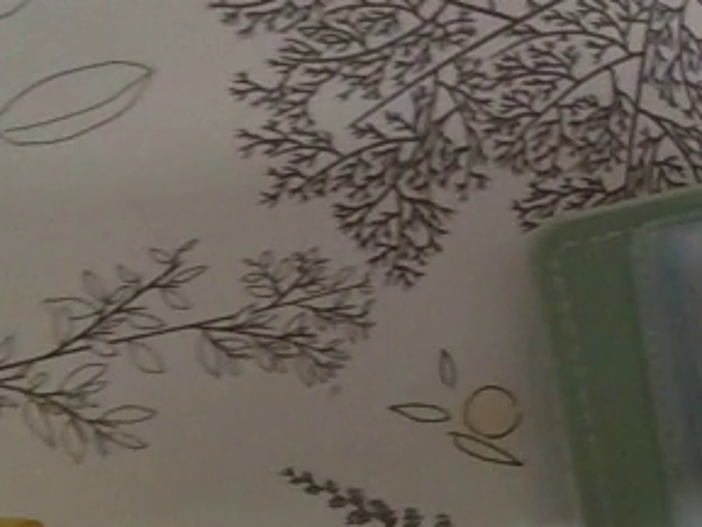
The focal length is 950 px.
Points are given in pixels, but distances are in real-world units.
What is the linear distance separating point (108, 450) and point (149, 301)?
20mm

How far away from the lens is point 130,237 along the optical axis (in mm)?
129

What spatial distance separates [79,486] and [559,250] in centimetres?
7.0

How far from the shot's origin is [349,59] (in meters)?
0.13

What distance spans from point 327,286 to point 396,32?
0.04 meters

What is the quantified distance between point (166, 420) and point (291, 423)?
0.02 m

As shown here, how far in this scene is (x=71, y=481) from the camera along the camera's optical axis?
13.1cm

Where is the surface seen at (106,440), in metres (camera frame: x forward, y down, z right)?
(0.130, 0.023, -0.031)

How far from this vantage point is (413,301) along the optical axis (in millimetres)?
129

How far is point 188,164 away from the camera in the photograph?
0.13 m

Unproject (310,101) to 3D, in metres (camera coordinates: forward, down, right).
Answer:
(0.127, -0.022, -0.005)

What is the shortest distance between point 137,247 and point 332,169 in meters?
0.03

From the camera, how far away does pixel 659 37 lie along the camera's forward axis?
126 mm

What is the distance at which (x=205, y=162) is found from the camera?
0.421ft

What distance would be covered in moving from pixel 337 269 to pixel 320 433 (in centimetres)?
2.2

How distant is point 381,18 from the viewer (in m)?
0.13

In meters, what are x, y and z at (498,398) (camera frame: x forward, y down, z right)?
(0.129, 0.018, 0.020)

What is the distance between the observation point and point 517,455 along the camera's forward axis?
0.13m
